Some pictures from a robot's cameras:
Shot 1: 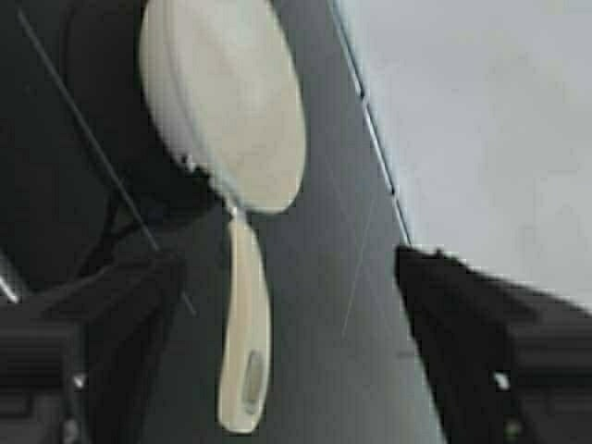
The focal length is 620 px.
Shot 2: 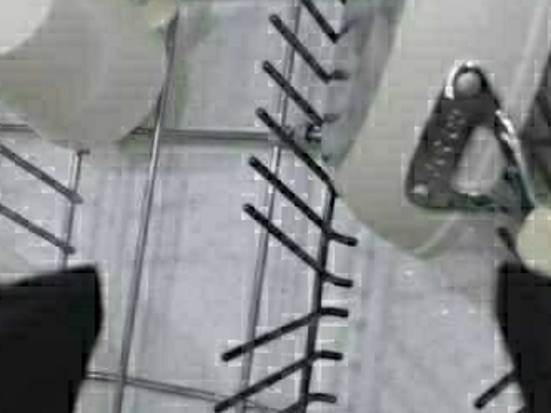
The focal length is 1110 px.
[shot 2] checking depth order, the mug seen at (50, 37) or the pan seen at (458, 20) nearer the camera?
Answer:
The pan.
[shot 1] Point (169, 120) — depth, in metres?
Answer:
~0.339 m.
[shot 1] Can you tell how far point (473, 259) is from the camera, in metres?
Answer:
~0.982 m.
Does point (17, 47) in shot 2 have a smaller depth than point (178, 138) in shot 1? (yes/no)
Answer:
No.
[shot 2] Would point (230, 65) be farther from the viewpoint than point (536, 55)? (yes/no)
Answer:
Yes.
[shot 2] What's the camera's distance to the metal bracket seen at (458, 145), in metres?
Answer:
~0.325 m.
